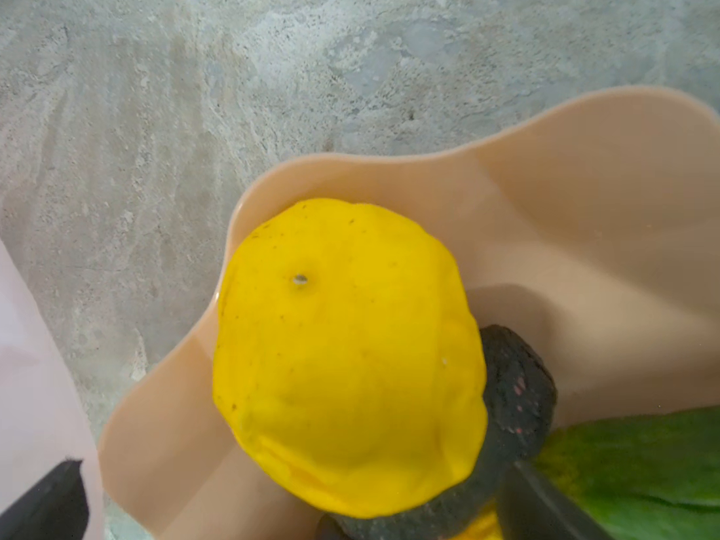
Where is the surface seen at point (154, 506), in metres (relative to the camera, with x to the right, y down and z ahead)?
(-0.072, 0.076, 0.150)

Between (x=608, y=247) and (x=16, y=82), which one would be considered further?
(x=16, y=82)

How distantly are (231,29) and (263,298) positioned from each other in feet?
0.45

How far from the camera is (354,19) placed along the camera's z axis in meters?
0.18

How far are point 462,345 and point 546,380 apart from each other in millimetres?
66

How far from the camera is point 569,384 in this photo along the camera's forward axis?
181 mm

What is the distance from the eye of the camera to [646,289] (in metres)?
0.16

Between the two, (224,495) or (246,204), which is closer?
(246,204)

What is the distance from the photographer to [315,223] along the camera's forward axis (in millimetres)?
108

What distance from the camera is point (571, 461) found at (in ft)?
0.51

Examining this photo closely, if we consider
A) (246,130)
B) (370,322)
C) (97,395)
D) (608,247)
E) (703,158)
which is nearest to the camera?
(370,322)

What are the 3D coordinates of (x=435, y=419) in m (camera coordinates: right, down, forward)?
(0.015, 0.030, 0.101)

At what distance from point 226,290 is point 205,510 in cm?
9.8

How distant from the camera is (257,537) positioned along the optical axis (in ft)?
0.58

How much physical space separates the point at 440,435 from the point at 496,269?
80 millimetres

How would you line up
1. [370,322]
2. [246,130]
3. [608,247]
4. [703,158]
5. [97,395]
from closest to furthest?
[370,322]
[703,158]
[608,247]
[246,130]
[97,395]

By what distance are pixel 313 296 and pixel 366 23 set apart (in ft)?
0.43

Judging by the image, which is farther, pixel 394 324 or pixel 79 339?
pixel 79 339

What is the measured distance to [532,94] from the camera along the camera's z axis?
0.18m

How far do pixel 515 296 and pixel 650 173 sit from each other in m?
0.06

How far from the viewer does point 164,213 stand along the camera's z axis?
19.5 centimetres

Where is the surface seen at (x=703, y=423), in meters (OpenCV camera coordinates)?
(0.096, 0.040, 0.144)

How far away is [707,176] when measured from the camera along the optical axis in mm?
125
